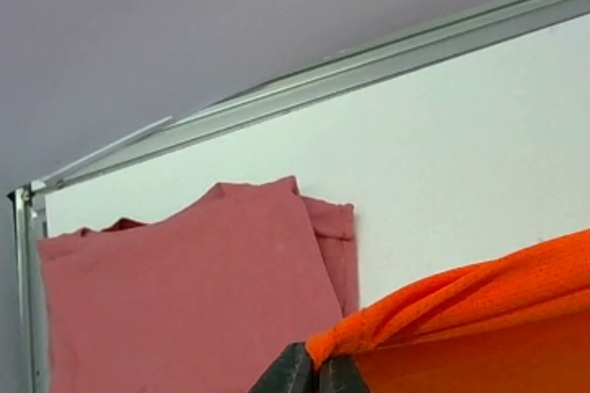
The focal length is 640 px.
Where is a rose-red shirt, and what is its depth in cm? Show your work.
Position in the image: (178, 307)
Edge pixels: (50, 348), (356, 265)
Size in pixels = sqrt((356 - 50)^2 + (348 - 265)^2) = 317 px
Physical size ≈ 29.6 cm
Distance = focal length * physical size / size in pixels = 640 * 29.6 / 317 = 59.8 cm
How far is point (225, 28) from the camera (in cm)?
65.2
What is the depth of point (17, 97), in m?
0.65
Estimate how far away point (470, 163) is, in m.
0.65
